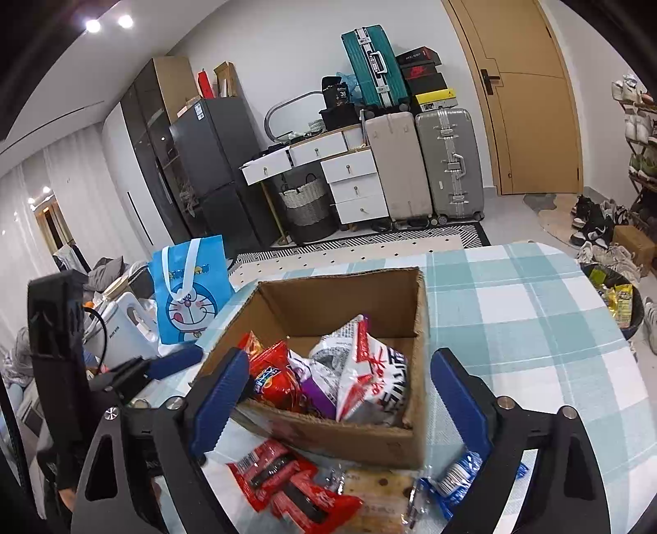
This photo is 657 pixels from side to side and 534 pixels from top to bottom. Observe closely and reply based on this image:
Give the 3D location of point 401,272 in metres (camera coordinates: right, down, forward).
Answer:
(0.067, -0.013, 0.269)

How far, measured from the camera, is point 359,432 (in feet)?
0.470

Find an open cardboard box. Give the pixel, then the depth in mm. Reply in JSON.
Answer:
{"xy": [340, 295], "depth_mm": 315}

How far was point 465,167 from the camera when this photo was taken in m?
1.460

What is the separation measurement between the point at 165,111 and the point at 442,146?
109.98 inches

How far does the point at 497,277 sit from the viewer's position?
1.265 ft

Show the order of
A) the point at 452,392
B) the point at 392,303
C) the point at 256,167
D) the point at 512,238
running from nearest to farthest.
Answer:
1. the point at 452,392
2. the point at 392,303
3. the point at 512,238
4. the point at 256,167

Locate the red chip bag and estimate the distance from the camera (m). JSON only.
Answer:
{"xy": [273, 380], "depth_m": 0.207}

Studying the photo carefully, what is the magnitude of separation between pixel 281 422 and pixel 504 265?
1.462 ft

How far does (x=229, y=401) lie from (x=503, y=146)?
250.7 cm

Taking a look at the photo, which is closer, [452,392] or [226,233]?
[452,392]

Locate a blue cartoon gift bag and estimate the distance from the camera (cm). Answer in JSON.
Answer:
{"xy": [189, 287], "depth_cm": 59.6}

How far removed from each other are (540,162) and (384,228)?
66.96 inches

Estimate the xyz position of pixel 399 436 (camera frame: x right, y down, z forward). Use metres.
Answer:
(0.036, 0.094, 0.133)

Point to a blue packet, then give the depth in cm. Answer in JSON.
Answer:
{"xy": [456, 480], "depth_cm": 14.7}

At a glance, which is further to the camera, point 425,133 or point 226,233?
point 226,233

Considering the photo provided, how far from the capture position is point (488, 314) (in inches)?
12.94

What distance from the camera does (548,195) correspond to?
1.710 metres

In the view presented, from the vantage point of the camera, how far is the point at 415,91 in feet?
4.420

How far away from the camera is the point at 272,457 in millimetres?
215

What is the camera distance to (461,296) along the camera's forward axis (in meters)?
0.379
